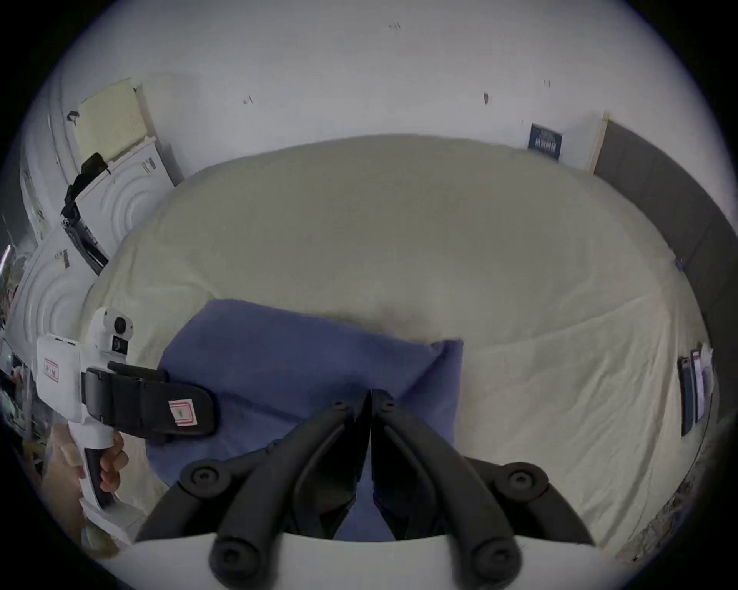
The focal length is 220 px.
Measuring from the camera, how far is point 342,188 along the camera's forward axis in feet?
1.243

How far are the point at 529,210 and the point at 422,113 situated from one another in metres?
0.642

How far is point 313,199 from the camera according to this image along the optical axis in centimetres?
36.2

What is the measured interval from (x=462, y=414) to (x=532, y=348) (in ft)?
0.318

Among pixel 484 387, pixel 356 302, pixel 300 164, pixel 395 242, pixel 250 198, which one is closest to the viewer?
pixel 484 387

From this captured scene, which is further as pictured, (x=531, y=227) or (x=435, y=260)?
(x=531, y=227)

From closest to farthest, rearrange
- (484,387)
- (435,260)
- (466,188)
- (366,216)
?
(484,387) → (435,260) → (366,216) → (466,188)

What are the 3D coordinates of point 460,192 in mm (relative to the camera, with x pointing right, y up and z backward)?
(163, 184, -342)

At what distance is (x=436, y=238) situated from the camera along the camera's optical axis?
0.267 m

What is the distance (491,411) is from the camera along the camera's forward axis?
145mm

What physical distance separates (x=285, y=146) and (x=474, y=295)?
992 mm

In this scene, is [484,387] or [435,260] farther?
[435,260]

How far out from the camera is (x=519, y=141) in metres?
0.623

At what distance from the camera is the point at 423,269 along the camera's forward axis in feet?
0.777

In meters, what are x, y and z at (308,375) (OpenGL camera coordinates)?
(-0.052, -0.069, -0.174)

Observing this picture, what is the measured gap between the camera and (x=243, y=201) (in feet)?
1.341

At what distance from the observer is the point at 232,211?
38.2cm

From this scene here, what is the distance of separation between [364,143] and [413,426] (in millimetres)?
781

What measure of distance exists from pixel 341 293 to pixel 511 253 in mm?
222

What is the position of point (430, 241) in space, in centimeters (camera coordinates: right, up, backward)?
(7.7, 6.8, -26.4)

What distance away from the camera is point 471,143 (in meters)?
0.585

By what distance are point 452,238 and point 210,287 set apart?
0.333m

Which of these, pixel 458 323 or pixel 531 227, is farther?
pixel 531 227
